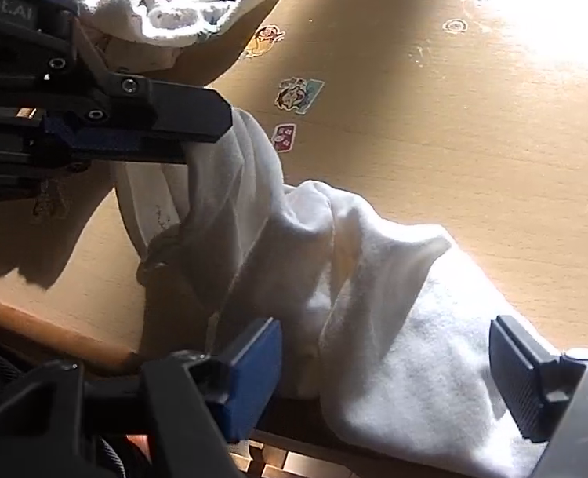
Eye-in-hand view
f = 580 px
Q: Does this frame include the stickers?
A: Yes
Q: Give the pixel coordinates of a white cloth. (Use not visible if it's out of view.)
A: <393, 292>
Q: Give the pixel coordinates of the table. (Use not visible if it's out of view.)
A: <550, 151>
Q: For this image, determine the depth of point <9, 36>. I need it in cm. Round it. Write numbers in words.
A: Twelve centimetres
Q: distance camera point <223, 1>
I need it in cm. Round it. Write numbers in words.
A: Forty centimetres
